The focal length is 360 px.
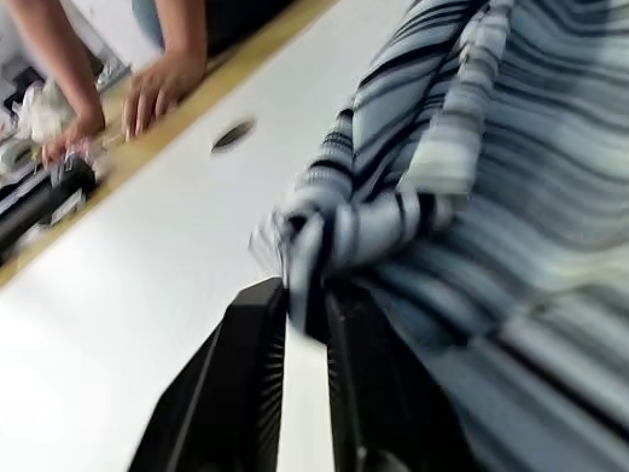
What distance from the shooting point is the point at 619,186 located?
0.104m

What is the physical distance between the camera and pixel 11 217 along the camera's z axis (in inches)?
17.98

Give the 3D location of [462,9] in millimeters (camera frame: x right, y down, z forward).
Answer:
(57, -87, 149)

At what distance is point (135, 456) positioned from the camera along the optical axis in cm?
5.3

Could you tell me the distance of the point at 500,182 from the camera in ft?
0.398

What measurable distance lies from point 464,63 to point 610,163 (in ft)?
0.189

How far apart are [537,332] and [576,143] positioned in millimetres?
74

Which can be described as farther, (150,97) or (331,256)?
(150,97)

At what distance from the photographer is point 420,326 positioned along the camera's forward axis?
0.303 ft

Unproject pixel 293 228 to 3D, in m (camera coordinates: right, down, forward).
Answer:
(-0.005, -0.002, 0.097)

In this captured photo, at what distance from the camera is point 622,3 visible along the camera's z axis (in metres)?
0.160

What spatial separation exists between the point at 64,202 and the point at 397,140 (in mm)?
467

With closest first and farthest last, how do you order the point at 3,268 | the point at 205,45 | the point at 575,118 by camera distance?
the point at 575,118, the point at 3,268, the point at 205,45

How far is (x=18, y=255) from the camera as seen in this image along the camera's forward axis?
42.6 centimetres

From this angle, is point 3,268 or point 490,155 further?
point 3,268

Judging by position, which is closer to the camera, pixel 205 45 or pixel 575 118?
pixel 575 118

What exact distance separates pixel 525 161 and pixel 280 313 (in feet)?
0.327

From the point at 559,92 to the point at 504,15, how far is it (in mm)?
36

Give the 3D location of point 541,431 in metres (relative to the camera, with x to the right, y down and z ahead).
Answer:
(0.044, 0.038, 0.068)

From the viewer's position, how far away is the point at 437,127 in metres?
0.119

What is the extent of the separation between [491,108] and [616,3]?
0.254 ft

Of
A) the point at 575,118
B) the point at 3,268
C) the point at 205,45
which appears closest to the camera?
the point at 575,118

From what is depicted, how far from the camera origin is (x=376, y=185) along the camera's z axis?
114 mm
